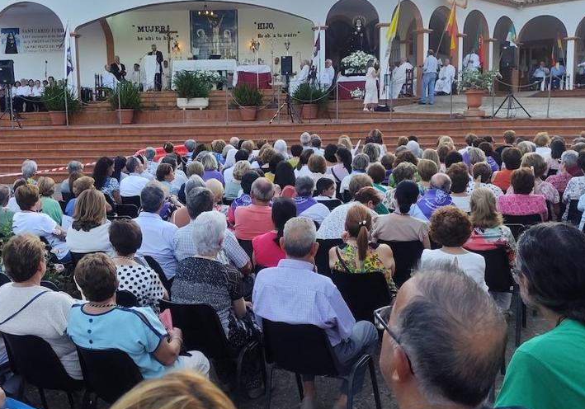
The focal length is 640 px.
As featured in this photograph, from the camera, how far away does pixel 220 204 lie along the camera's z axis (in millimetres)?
6057

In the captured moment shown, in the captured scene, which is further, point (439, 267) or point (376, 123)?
point (376, 123)

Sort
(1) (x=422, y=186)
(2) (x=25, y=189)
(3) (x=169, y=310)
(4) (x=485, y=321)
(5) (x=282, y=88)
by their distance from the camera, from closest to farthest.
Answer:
(4) (x=485, y=321), (3) (x=169, y=310), (2) (x=25, y=189), (1) (x=422, y=186), (5) (x=282, y=88)

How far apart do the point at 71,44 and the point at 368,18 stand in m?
9.78

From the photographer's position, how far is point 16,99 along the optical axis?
17.6 meters

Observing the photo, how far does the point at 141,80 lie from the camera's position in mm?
20222

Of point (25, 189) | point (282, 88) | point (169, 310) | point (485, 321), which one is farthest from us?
point (282, 88)

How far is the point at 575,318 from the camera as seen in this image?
5.92 feet

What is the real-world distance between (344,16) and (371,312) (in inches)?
740

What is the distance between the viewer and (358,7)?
21138 mm

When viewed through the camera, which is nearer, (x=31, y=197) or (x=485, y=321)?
(x=485, y=321)

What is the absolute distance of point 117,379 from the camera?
10.0 ft

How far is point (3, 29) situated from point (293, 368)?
19.9 meters

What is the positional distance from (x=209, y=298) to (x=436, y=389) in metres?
2.46

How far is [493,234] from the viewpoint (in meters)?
4.52

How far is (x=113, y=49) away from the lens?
2062 centimetres

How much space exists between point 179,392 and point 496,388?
3504mm

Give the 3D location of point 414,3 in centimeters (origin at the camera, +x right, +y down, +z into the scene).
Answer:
(357, -590, 1873)

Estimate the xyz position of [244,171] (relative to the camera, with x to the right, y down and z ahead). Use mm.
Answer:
(-510, -348, 6767)

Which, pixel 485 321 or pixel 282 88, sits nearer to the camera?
pixel 485 321

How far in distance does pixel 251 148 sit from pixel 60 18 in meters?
12.2

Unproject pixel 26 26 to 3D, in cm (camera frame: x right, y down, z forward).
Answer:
(-855, -572, 1997)

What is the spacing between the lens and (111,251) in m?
4.62
